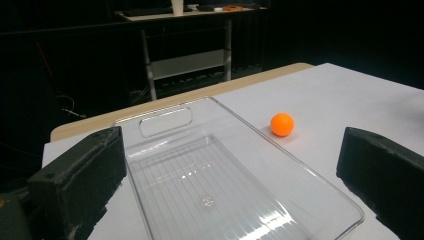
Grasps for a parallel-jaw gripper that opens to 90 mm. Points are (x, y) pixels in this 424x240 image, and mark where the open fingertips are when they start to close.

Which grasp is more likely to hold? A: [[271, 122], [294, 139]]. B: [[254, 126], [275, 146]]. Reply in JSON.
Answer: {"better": "A", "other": "misses"}

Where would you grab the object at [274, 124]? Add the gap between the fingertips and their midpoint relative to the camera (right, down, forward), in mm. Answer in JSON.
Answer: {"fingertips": [[259, 124], [304, 136]], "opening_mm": 80, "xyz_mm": [125, 18, 393]}

